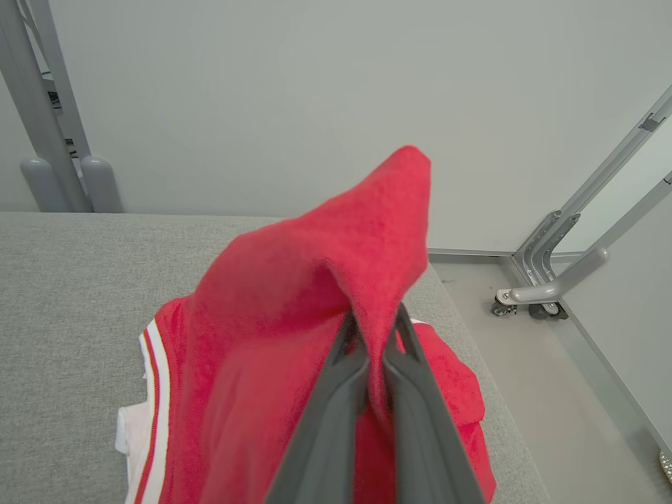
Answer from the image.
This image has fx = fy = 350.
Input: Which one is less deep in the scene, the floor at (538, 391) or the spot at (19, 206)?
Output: spot at (19, 206)
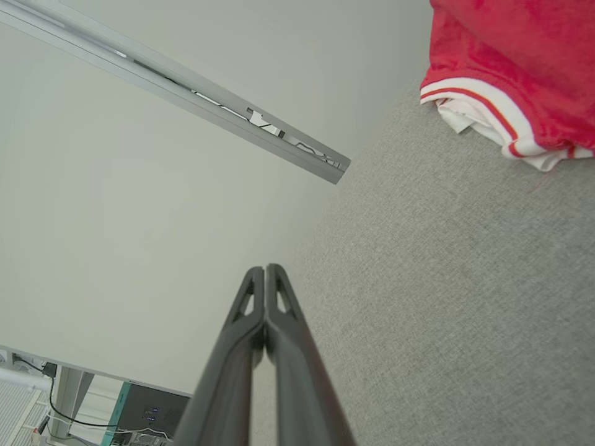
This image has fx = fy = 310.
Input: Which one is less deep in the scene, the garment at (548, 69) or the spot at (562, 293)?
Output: spot at (562, 293)
